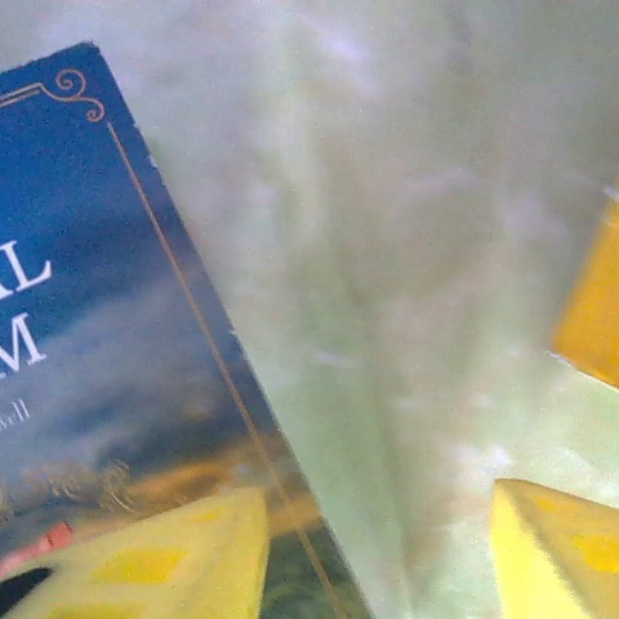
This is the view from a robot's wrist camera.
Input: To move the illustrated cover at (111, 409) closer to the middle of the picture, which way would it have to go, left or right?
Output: right
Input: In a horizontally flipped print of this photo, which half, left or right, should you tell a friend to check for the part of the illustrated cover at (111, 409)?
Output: right
